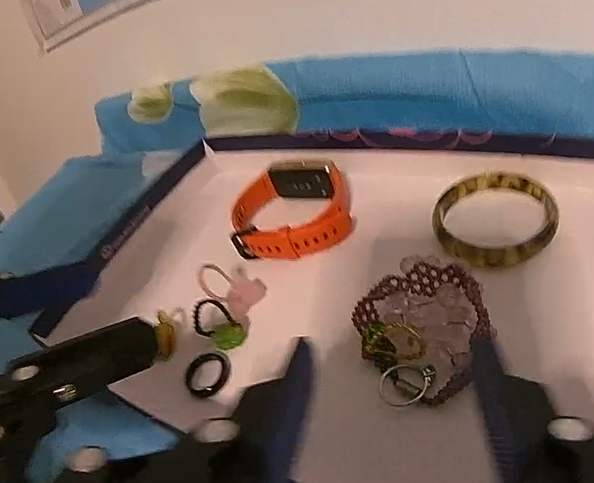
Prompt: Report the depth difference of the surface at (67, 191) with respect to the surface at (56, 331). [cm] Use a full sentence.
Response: The extra depth of the surface at (67, 191) over the surface at (56, 331) is 20.1 centimetres.

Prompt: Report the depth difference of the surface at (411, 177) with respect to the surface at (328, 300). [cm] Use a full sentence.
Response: The extra depth of the surface at (411, 177) over the surface at (328, 300) is 4.0 centimetres.

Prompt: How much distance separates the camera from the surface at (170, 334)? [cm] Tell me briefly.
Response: The depth of the surface at (170, 334) is 21.3 centimetres.

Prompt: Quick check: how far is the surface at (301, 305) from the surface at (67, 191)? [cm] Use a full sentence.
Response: A string stretched from the surface at (301, 305) to the surface at (67, 191) would measure 34.5 centimetres.

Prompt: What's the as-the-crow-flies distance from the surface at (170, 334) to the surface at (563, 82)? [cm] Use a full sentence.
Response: A straight line from the surface at (170, 334) to the surface at (563, 82) would be 26.7 centimetres long.

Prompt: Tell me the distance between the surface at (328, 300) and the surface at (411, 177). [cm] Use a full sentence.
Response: The segment joining the surface at (328, 300) and the surface at (411, 177) has a length of 9.0 centimetres.

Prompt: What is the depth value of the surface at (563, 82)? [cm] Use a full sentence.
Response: The distance between the lens and the surface at (563, 82) is 22.5 centimetres.

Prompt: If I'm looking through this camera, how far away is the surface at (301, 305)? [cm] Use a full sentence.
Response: From the lens, the surface at (301, 305) is about 20.5 centimetres away.

